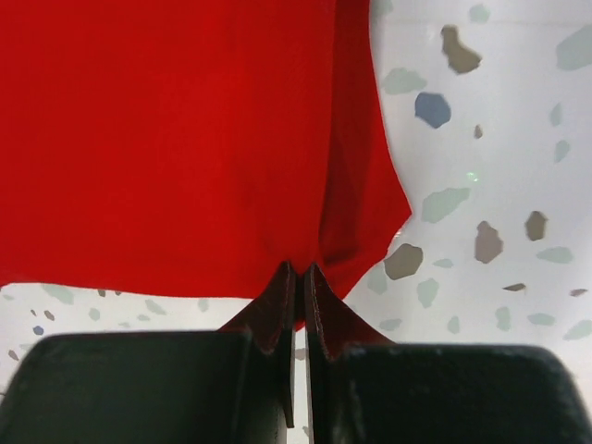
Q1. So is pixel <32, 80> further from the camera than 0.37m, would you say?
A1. No

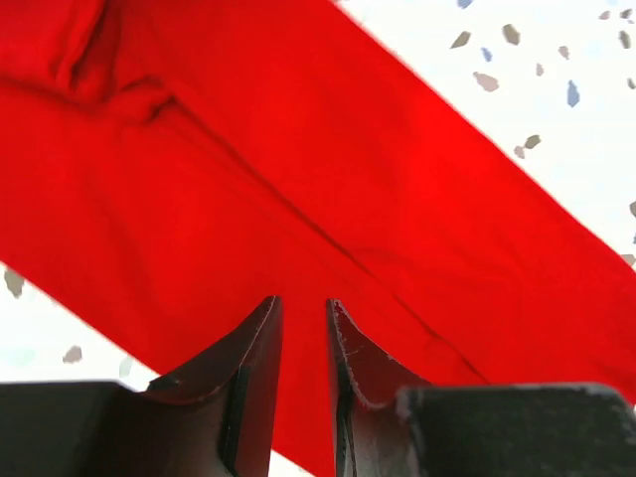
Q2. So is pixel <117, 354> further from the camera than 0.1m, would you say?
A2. Yes

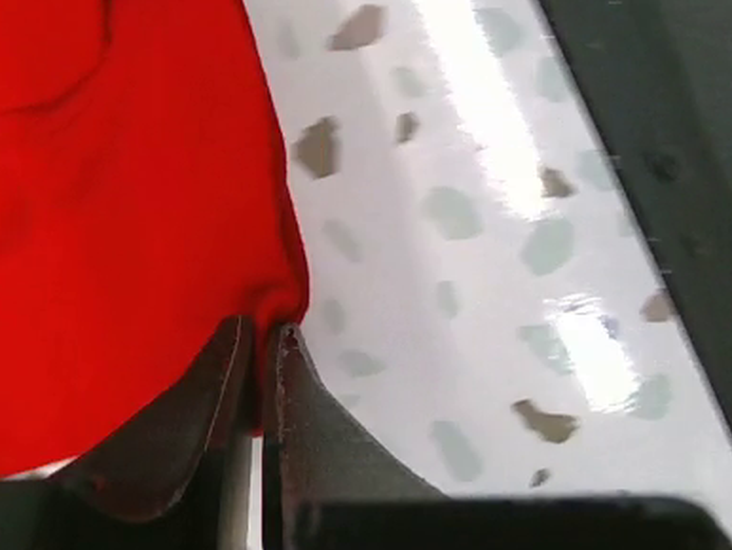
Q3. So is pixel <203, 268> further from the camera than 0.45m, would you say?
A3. No

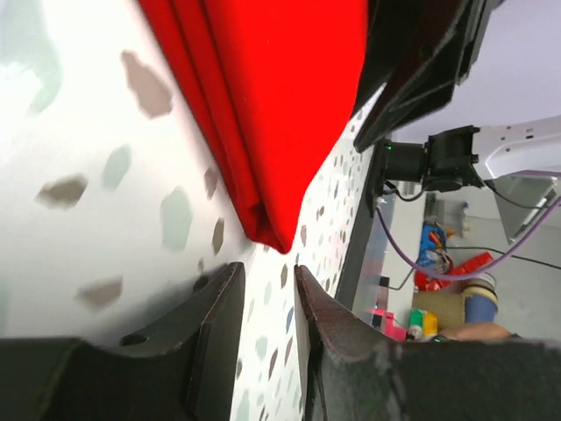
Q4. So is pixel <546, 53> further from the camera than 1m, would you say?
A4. No

